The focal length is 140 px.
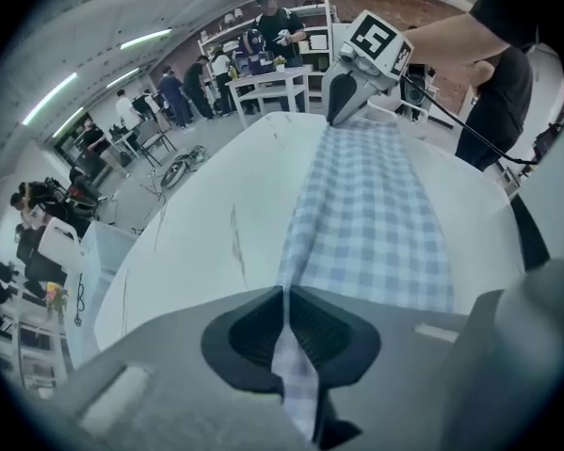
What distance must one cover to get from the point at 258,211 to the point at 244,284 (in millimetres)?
90

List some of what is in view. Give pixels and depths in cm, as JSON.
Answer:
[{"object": "cloth", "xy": [375, 217], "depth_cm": 14.4}]

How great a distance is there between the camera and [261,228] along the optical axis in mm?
169

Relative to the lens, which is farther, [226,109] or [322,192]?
[226,109]

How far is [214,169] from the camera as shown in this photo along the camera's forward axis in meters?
0.245

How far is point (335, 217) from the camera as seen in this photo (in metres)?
0.156

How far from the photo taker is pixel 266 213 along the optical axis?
0.177 metres

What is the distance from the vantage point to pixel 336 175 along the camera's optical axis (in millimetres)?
189

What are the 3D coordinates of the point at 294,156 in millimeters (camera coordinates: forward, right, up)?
(224, 21, 117)

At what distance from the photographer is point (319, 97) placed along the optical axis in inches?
89.85

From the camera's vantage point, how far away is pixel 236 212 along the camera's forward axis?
7.31 inches

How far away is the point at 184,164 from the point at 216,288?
2.072 meters

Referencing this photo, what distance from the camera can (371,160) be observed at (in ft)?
0.625

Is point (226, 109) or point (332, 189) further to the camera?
point (226, 109)

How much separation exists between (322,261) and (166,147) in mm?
3525

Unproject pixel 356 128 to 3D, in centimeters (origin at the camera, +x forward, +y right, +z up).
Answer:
(24.3, 15.9, 20.6)

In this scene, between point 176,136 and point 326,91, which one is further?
point 176,136

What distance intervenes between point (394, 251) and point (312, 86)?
3.529 m
